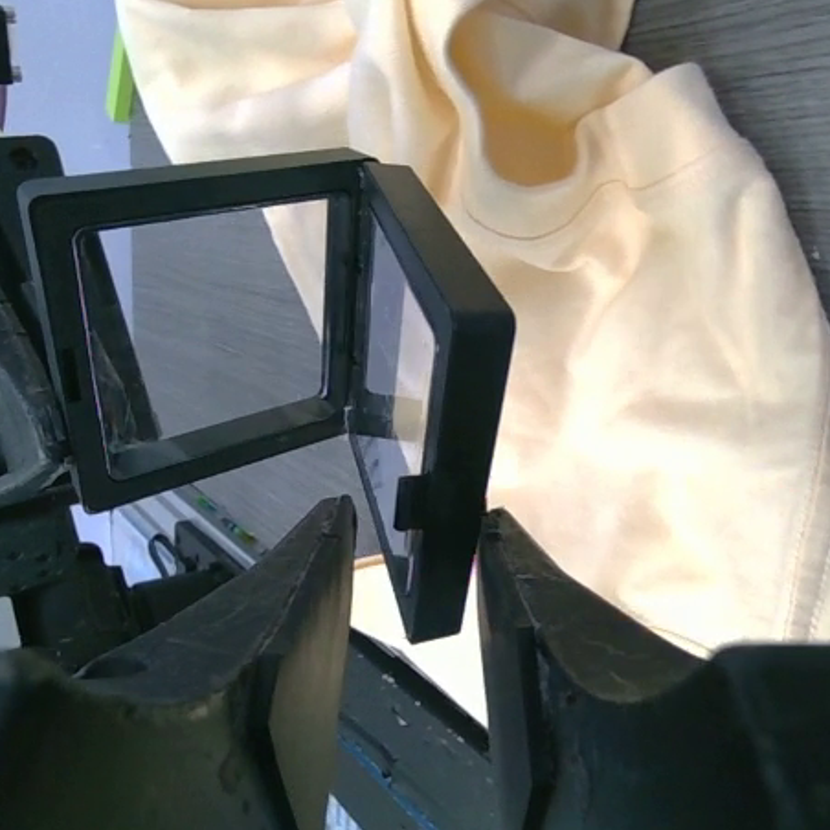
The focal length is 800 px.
Question: I'd like the distance from the camera to the garment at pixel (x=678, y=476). I need it in centimetres. No need to be exact. Spell it out.
Answer: twenty-four centimetres

Question: The garment, relative to the gripper: left side or right side?
Answer: right

